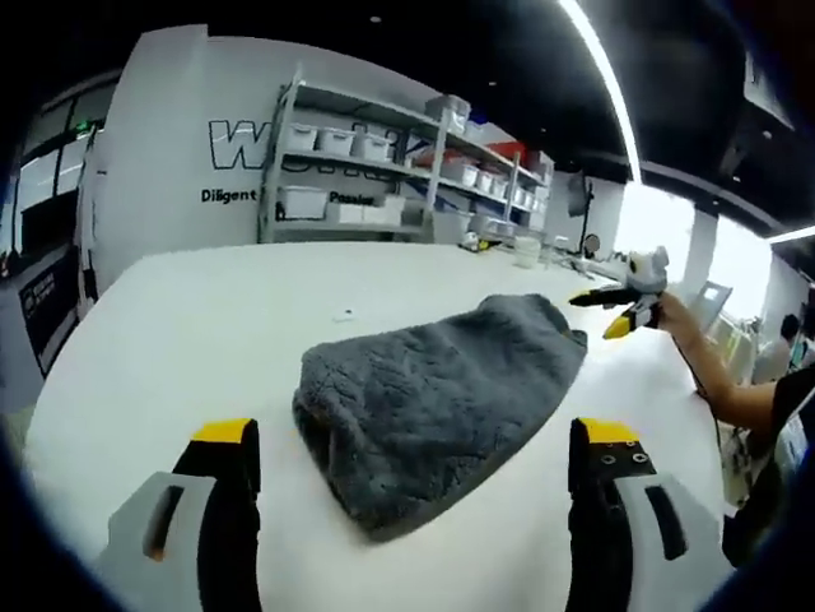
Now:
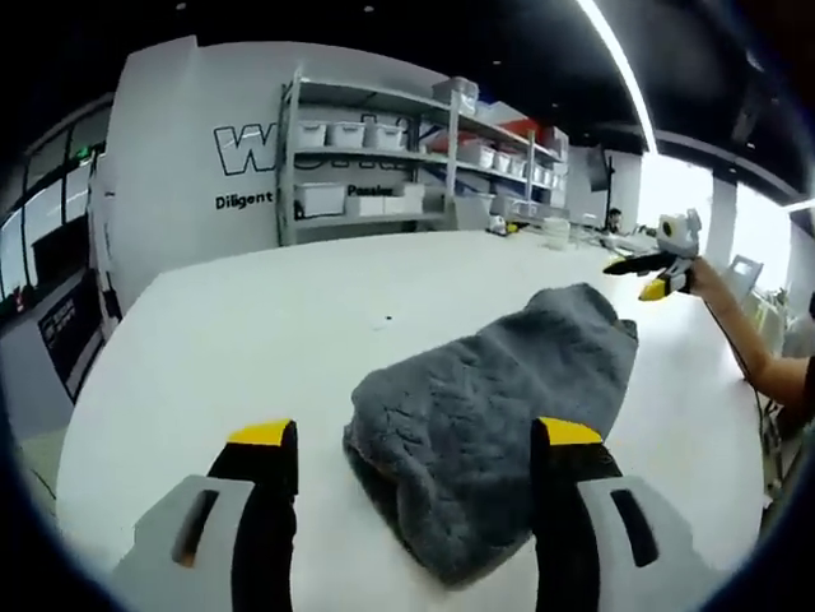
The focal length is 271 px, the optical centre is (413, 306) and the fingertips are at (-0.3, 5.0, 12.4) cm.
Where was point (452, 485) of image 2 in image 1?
[381, 442]
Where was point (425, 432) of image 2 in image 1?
[361, 393]
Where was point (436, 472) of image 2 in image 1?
[367, 428]
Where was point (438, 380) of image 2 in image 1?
[378, 356]
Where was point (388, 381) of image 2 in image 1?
[334, 351]
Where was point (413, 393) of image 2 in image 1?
[353, 360]
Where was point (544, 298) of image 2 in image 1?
[493, 302]
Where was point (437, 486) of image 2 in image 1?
[367, 440]
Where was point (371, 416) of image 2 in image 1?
[313, 370]
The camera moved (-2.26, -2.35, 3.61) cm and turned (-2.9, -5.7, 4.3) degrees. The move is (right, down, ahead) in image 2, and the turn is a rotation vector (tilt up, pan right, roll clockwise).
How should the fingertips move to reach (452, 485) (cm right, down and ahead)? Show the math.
In image 1: (381, 442)
Lens distortion: too large to triangulate
Depth ~ 13.6 cm
Right of the camera ~ 2.4 cm
Down from the camera ~ 10.7 cm
Offset = (right, down, depth) - fingertips = (2.4, 10.7, 13.6) - (-0.3, 5.0, 12.4) = (2.7, 5.7, 1.2) cm
If I closed now, would that point be between the fingertips? no
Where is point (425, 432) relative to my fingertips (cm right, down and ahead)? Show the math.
In image 1: (361, 393)
Lens distortion: too large to triangulate
Depth ~ 15.3 cm
Right of the camera ~ 0.8 cm
Down from the camera ~ 7.7 cm
Offset = (right, down, depth) - fingertips = (0.8, 7.7, 15.3) - (-0.3, 5.0, 12.4) = (1.1, 2.7, 2.9) cm
If I closed now, would that point be between the fingertips? no
